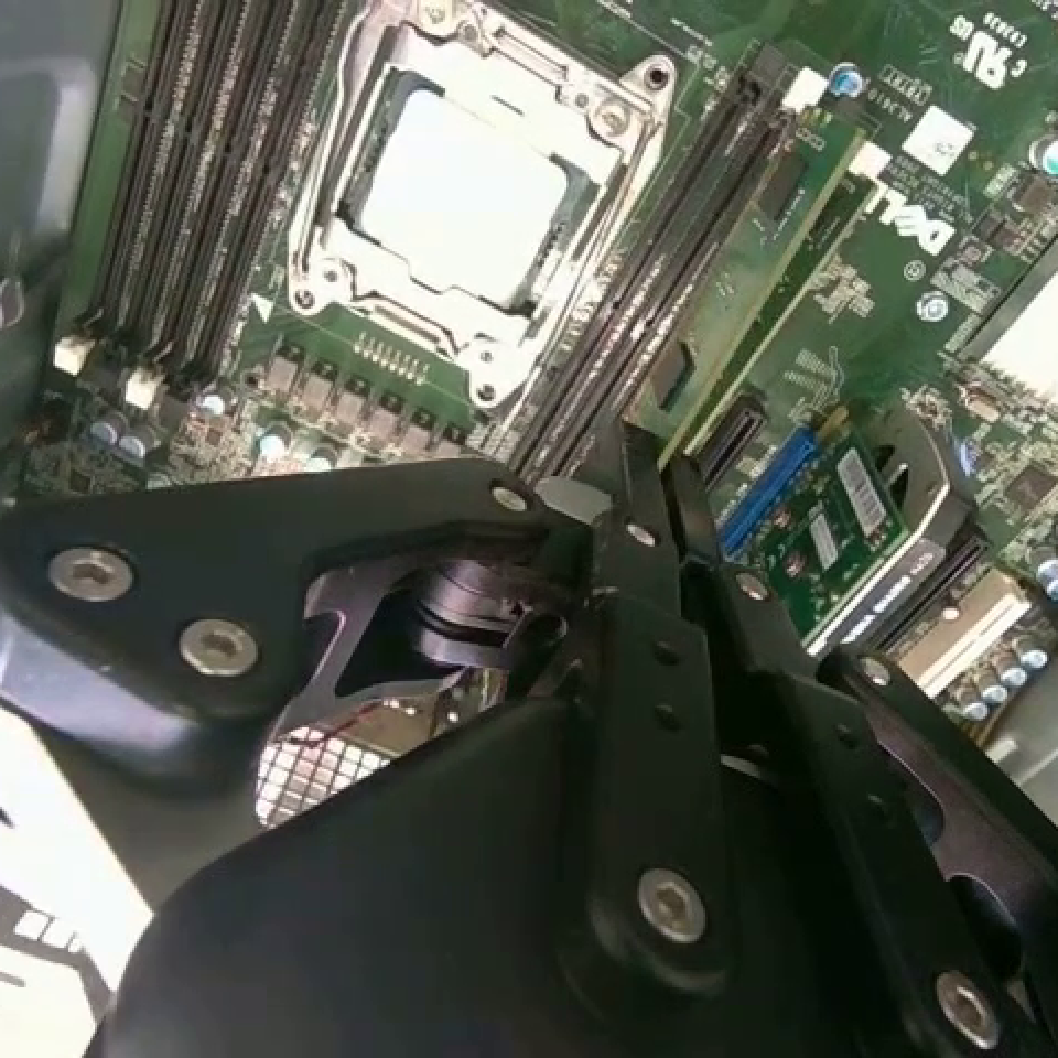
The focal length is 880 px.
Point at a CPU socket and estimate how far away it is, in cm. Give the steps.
Location: (483, 166)
Edge pixels: (315, 153), (612, 244)
Span in pixels = sqrt((612 - 315)^2 + (244 - 153)^2) = 311 px
Real span: about 7.8 cm
Distance from the camera = focal length * real span / span in pixels = 880 * 7.8 / 311 = 22.1 cm
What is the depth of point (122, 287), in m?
0.24
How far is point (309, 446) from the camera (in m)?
0.27
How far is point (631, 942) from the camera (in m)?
0.06
